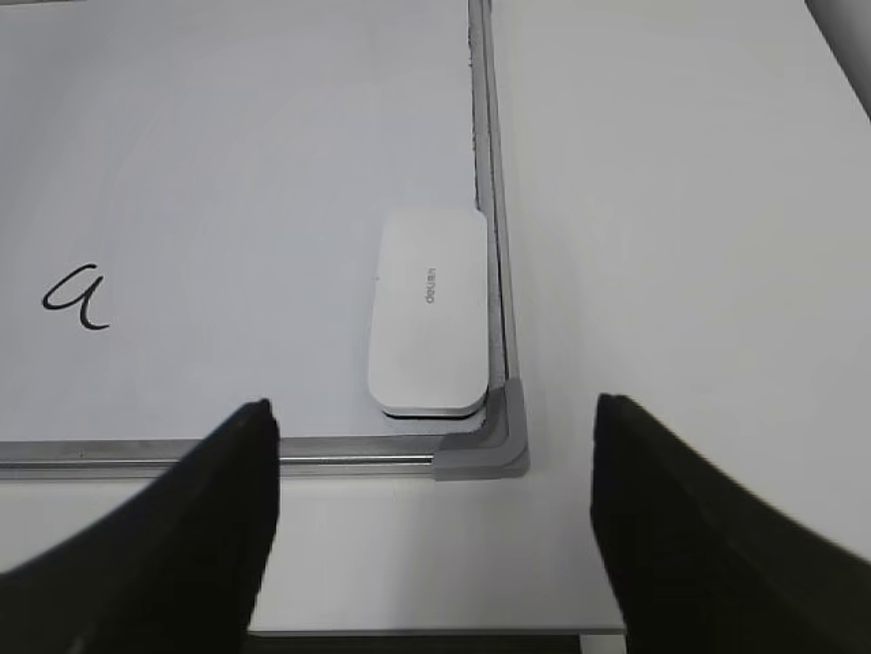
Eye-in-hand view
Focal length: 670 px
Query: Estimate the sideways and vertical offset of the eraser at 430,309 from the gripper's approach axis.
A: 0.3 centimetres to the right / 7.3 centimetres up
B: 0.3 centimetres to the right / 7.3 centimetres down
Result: B: 0.3 centimetres to the right / 7.3 centimetres down
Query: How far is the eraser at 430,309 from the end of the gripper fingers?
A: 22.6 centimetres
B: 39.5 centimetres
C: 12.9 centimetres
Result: A: 22.6 centimetres
